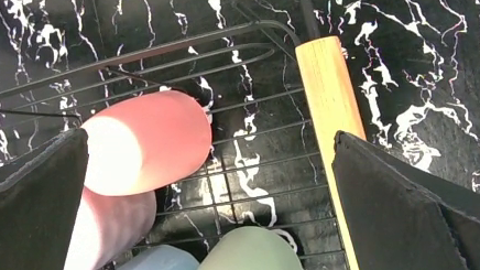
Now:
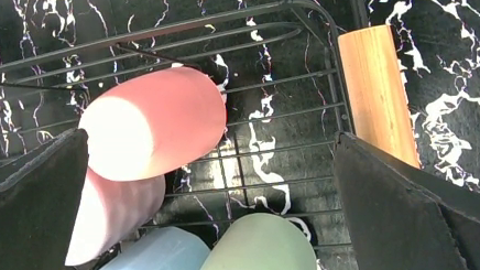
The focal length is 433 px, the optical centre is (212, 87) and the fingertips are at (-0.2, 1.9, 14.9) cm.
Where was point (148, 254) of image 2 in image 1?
[140, 269]
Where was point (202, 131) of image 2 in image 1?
[188, 147]
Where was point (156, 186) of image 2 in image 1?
[148, 206]
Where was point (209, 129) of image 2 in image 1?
[196, 146]
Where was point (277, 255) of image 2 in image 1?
[264, 262]
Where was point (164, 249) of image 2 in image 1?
[156, 265]
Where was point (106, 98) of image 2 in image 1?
[97, 118]
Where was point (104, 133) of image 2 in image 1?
[96, 150]
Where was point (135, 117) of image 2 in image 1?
[125, 134]
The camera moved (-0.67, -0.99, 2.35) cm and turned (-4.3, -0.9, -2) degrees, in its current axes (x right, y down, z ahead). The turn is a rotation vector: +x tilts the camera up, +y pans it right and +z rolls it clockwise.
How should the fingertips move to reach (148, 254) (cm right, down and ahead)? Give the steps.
Match in image 1: (140, 269)
Lens distortion: small
Without the rotation = (140, 269) rotated by (4.3, 0.9, 2) degrees = (143, 229)
Shift in y = 229 - 254 = -25 px
Pixels from centre = 229 - 87 = 142 px
Depth = (focal length * move down - pixels from centre * move ahead) / shift = (433 * (-0.99) - 142 * 2.35) / (-25) = (-428.67 - 333.7) / (-25) = -762.37 / (-25) = 30.5 cm
Right of the camera = (x - centre x) * depth / focal length = (148 - 212) * 30.5 / 433 = -4.5 cm
Down from the camera = (y - centre y) * depth / focal length = (254 - 87) * 30.5 / 433 = 11.8 cm
Offset = (right, down, depth) - fingertips = (-4.5, 11.8, 30.5) - (-0.2, 1.9, 14.9) = (-4.3, 9.9, 15.6) cm
Between the fingers? no
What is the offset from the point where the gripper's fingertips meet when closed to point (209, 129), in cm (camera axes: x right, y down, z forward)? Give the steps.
Match in image 1: (196, 146)
Lens distortion: small
Without the rotation = (196, 146) rotated by (4.3, 0.9, 2) degrees = (201, 113)
Shift in y = 113 - 129 = -16 px
Pixels from centre = 113 - 87 = 26 px
Depth = (focal length * move down - pixels from centre * move ahead) / shift = (433 * (-0.99) - 26 * 2.35) / (-16) = (-428.67 - 61.1) / (-16) = -489.77 / (-16) = 30.6 cm
Right of the camera = (x - centre x) * depth / focal length = (209 - 212) * 30.6 / 433 = -0.2 cm
Down from the camera = (y - centre y) * depth / focal length = (129 - 87) * 30.6 / 433 = 3.0 cm
Offset = (right, down, depth) - fingertips = (-0.2, 3.0, 30.6) - (-0.2, 1.9, 14.9) = (0.0, 1.1, 15.7) cm
Between the fingers? no
